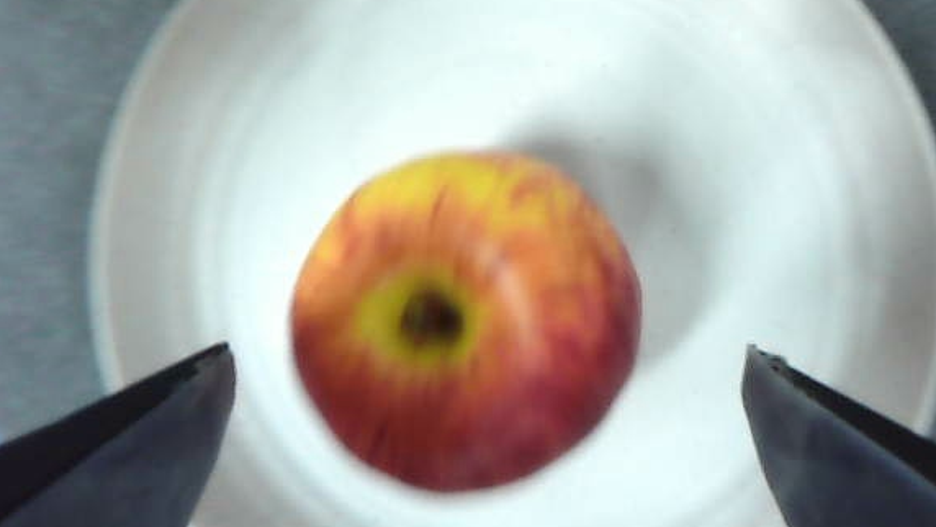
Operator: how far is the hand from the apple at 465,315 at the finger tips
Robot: 1.2 centimetres
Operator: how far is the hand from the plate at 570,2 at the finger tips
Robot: 10.2 centimetres
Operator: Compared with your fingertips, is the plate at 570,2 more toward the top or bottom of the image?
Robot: top
